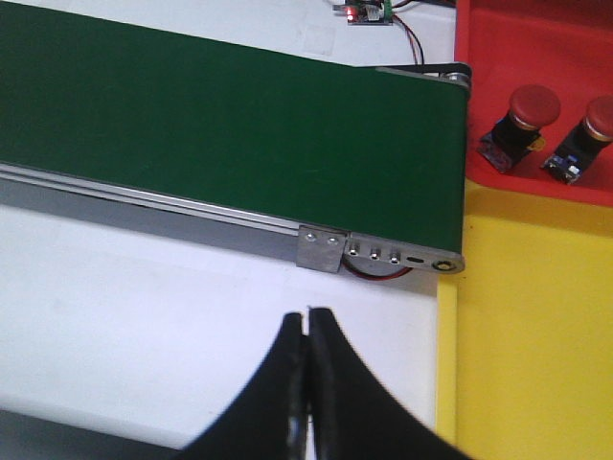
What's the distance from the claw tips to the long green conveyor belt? 262 mm
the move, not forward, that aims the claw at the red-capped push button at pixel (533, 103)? right: 170 mm, up: 26 mm
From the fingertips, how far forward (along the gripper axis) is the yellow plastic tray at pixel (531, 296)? 233 mm
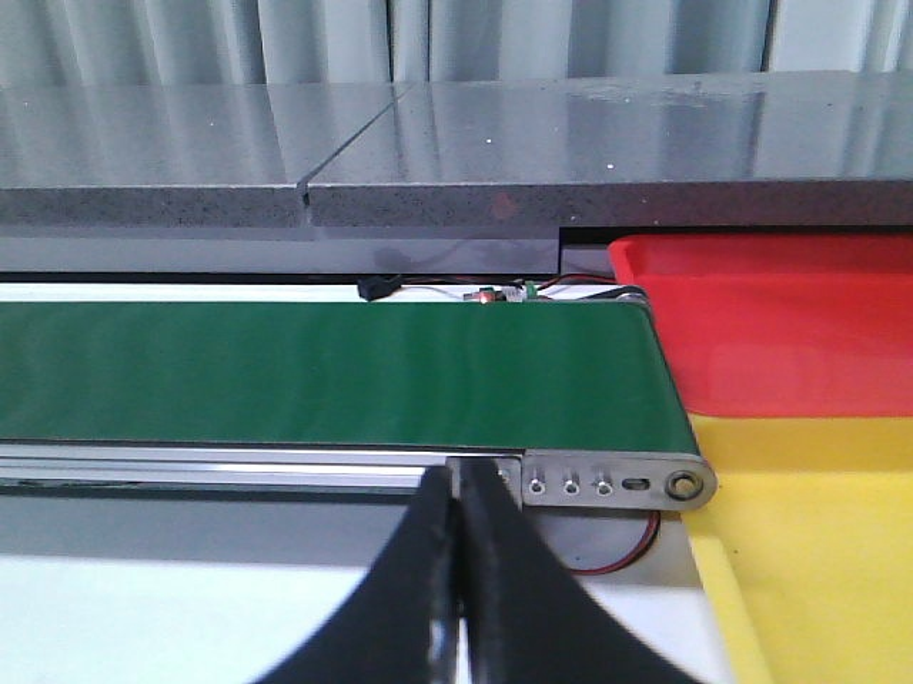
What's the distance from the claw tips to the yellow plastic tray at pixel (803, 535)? 294 mm
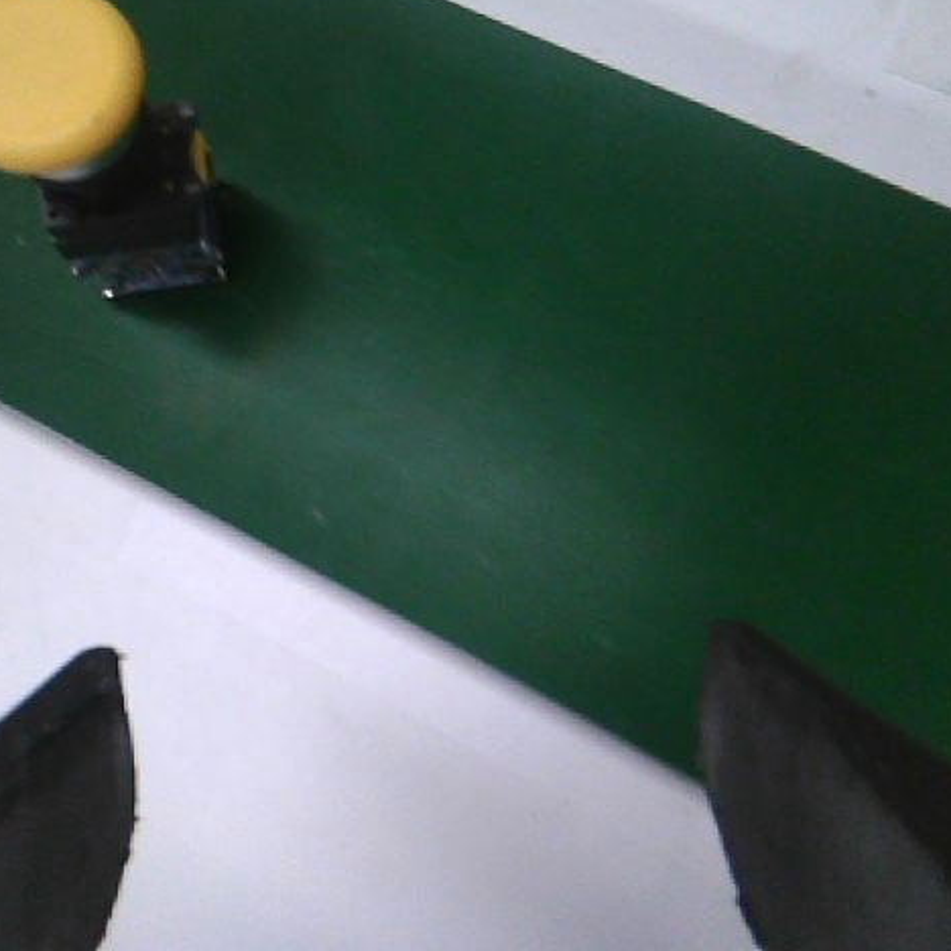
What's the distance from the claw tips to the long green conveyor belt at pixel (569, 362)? 144 mm
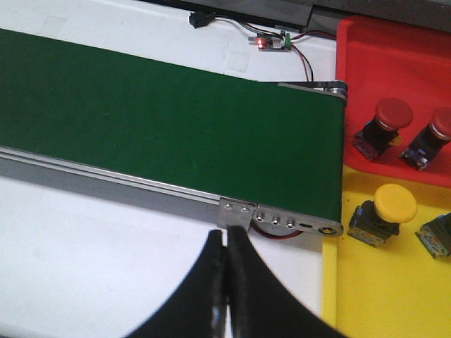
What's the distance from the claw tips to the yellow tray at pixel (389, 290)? 296 mm
